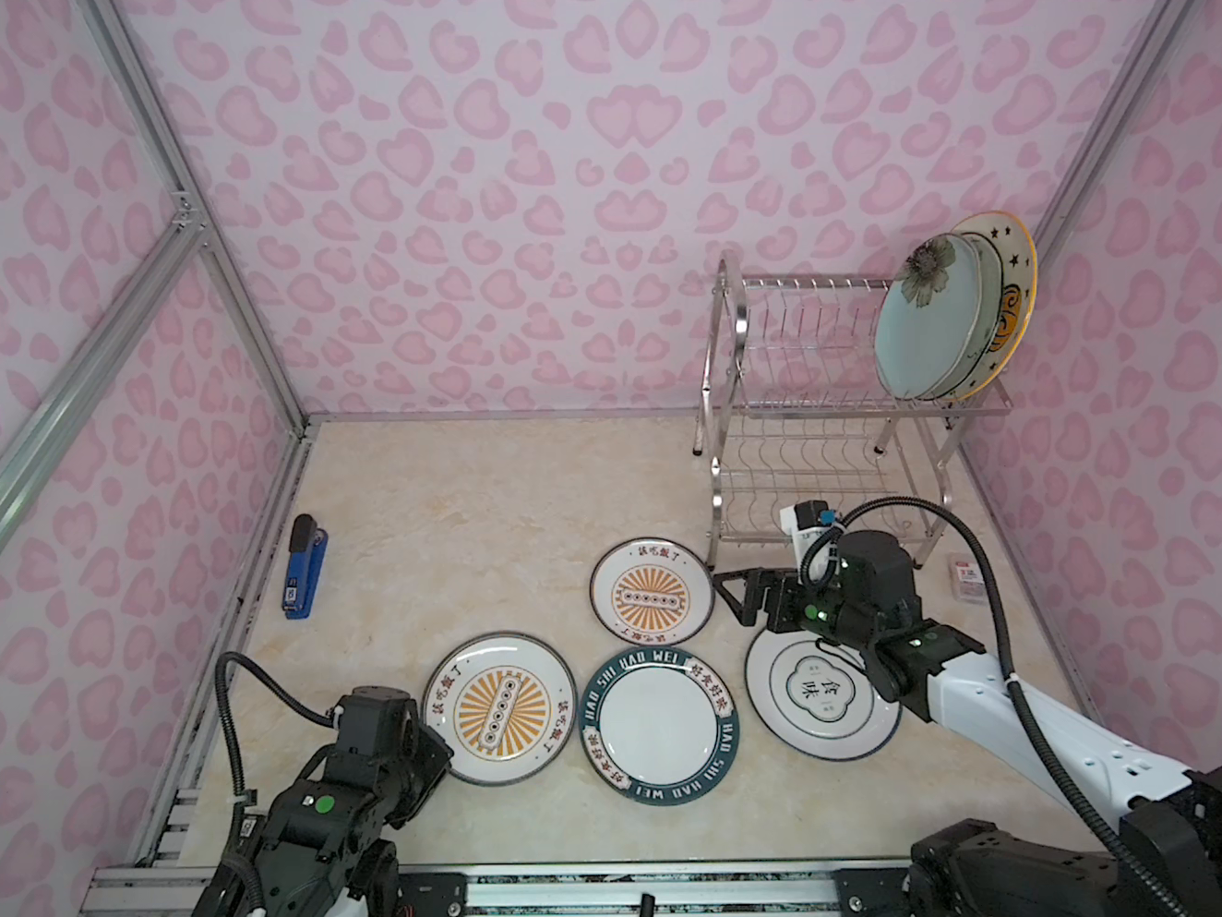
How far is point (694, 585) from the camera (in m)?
1.004
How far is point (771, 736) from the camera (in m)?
0.855
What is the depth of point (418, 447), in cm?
121.1
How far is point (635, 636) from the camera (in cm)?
94.9
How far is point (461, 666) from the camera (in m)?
0.923
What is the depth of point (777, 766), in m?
0.852
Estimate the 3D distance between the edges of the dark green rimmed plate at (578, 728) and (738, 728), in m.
0.201
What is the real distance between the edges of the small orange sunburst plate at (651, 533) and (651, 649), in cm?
17.9
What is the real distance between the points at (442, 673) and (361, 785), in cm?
27.0
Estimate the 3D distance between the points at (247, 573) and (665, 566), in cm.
65.4
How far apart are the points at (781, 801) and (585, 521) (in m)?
0.474
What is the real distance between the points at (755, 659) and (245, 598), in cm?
75.4
